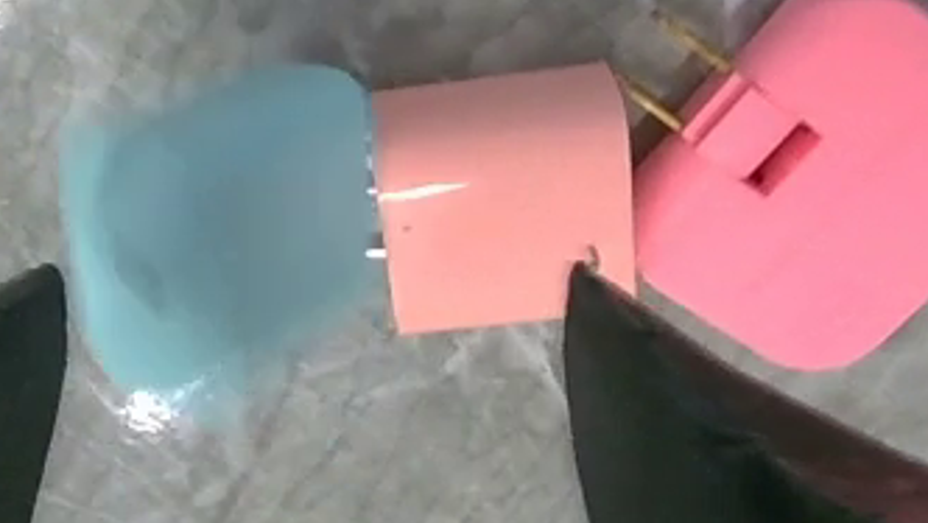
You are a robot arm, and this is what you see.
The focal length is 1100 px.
(1) The light pink block at (510, 233) wider than 30mm? Answer in JSON.
Solution: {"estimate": true}
(2) For a robot that picked up the light pink block at (510, 233), which way would it carry it to reach the hot pink adapter, left or right in the frame? Answer in JSON.
Solution: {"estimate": "right"}
